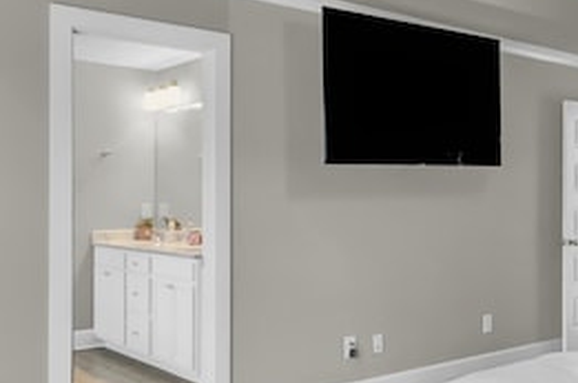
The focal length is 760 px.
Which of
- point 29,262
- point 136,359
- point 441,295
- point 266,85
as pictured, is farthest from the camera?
point 136,359

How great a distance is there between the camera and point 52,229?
3.51 metres

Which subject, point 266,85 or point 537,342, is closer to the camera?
point 266,85

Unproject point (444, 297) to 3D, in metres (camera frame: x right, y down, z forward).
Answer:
(1.02, 0.70, 4.90)

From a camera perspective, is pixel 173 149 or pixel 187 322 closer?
pixel 187 322

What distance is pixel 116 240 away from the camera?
20.9ft

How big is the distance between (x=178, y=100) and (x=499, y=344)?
3223mm

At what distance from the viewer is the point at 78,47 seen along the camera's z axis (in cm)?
605

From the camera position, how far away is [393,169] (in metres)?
4.66

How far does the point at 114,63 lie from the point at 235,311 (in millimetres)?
3387

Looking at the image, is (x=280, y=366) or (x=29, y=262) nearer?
(x=29, y=262)

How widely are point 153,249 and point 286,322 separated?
149 cm

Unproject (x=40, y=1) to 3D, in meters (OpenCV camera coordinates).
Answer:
(-1.06, -0.83, 3.50)

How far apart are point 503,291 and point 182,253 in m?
2.23

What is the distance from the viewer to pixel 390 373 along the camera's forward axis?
461 centimetres

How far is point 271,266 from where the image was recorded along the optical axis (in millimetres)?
4156

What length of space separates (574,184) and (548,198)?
0.23 metres

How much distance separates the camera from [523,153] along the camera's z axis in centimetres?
536

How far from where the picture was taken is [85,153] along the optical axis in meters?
6.67

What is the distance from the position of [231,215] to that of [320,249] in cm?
61

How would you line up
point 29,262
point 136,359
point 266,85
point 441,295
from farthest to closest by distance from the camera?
point 136,359
point 441,295
point 266,85
point 29,262

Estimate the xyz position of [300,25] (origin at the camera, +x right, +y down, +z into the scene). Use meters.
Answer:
(0.07, -0.92, 4.25)

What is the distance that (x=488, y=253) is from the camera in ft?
16.9
